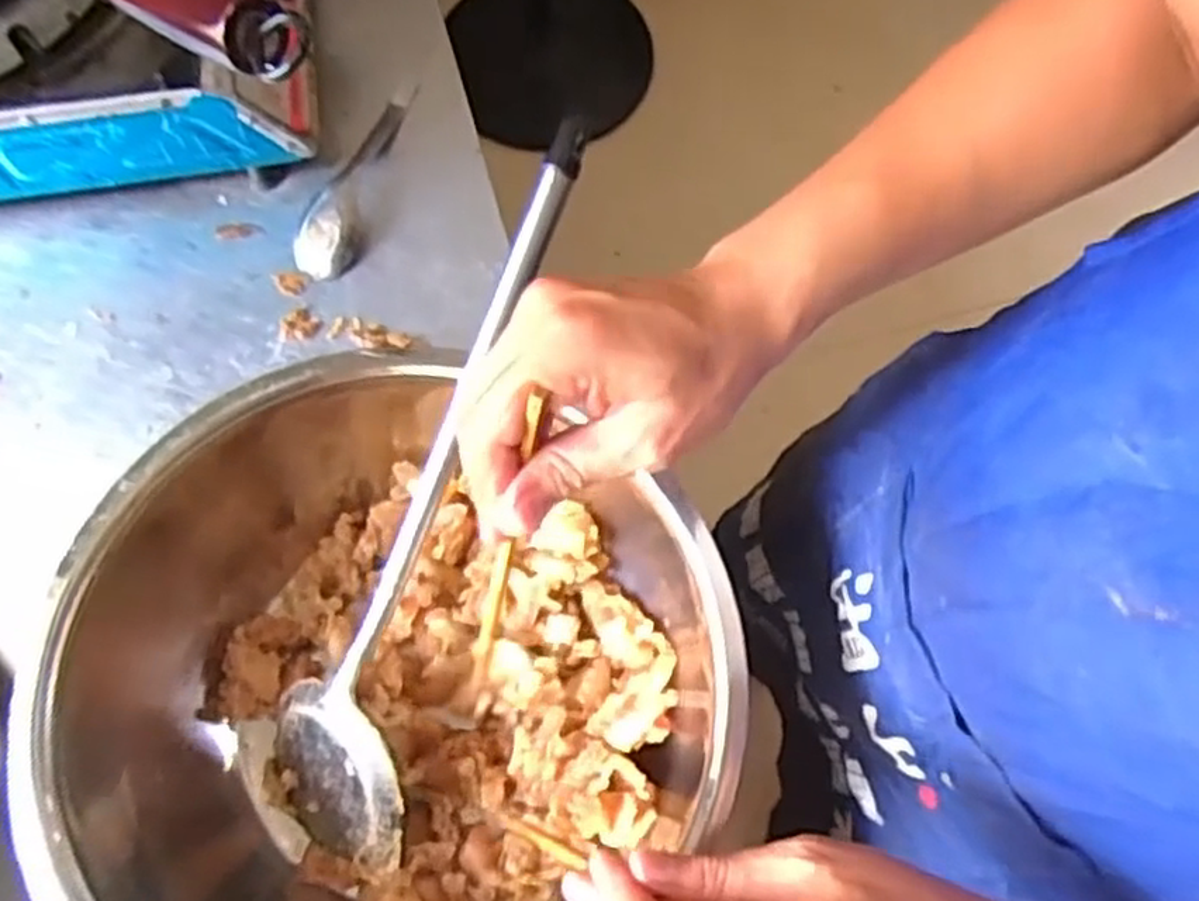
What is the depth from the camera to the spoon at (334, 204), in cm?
68.3
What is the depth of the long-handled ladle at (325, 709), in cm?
50.7
